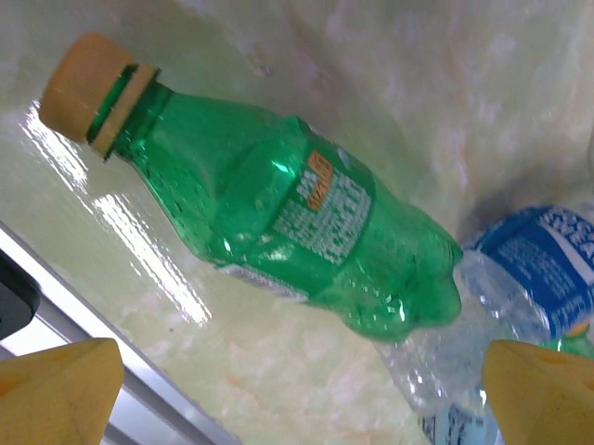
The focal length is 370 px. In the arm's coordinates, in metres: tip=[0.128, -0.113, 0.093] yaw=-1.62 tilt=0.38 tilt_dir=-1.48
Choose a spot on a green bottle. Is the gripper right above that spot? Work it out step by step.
Green bottle: pixel (264, 198)
Going straight down, the gripper lands at: (273, 283)
Error right in the picture ≈ -0.001 m
Error up in the picture ≈ 0.029 m
Picture right, in the arm's axes = (cos(yaw), sin(yaw)) = (cos(-1.62), sin(-1.62)) = (-0.049, -0.999)
Picture up, in the arm's axes = (-sin(yaw), cos(yaw)) = (0.999, -0.049)
Move = error right * picture right + error up * picture up = -0.001 * (-0.049, -0.999) + 0.029 * (0.999, -0.049) = (0.029, 0.000) m
New position = tip + move = (0.128, -0.113) + (0.029, 0.000) = (0.157, -0.113) m
Distance to move = sqrt(0.029^2 + 0.000^2) = 0.029 m
Lined up (within 0.02 m)? 0.029 >= 0.02, so no
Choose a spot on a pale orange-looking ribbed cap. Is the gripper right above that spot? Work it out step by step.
Pale orange-looking ribbed cap: pixel (83, 79)
Going straight down, the gripper lands at: (273, 283)
Error right in the picture ≈ -0.043 m
Error up in the picture ≈ 0.061 m
Picture right, in the arm's axes = (cos(yaw), sin(yaw)) = (cos(-1.62), sin(-1.62)) = (-0.049, -0.999)
Picture up, in the arm's axes = (-sin(yaw), cos(yaw)) = (0.999, -0.049)
Move = error right * picture right + error up * picture up = -0.043 * (-0.049, -0.999) + 0.061 * (0.999, -0.049) = (0.063, 0.040) m
New position = tip + move = (0.128, -0.113) + (0.063, 0.040) = (0.191, -0.073) m
Distance to move = sqrt(0.063^2 + 0.040^2) = 0.075 m
Lined up (within 0.02 m)? 0.075 >= 0.02, so no
